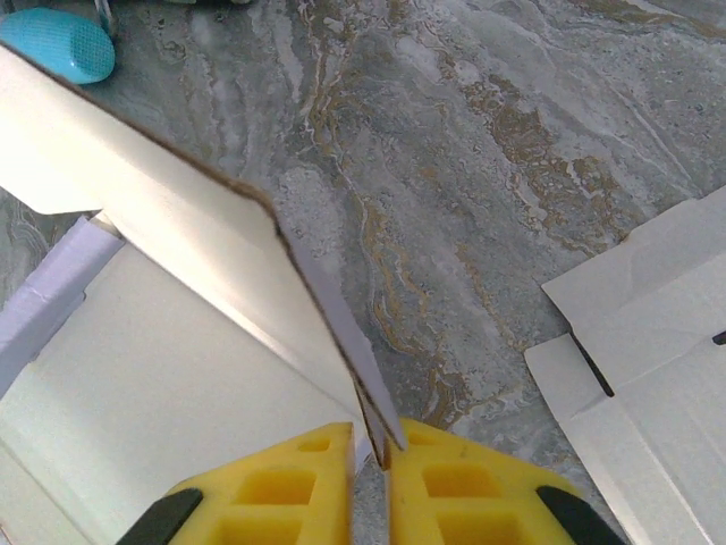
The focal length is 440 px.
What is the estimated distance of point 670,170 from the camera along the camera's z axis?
21.7 cm

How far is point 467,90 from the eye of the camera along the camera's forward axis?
25.1 centimetres

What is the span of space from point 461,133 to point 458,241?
0.206 feet

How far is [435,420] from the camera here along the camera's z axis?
8.35 inches

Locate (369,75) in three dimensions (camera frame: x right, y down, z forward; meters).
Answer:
(0.003, -0.119, 0.267)

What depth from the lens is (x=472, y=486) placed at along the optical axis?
7.3 cm

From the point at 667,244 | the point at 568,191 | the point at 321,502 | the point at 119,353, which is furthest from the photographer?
the point at 119,353

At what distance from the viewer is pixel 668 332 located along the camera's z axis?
0.19 meters

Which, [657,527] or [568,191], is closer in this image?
[657,527]

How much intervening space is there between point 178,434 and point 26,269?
15.8 cm

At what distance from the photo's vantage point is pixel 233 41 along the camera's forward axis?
295mm

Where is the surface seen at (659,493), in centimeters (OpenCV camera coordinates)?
(12.0, 8.9, 17.8)

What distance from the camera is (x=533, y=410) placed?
0.670ft

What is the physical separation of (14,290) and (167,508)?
0.30 metres

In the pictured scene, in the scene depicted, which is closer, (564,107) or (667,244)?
(667,244)

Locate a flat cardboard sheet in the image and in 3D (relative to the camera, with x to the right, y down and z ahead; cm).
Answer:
(652, 342), at (12.3, 3.0, 18.7)

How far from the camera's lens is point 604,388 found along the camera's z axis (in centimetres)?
19.1

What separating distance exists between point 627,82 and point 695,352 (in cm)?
14.3
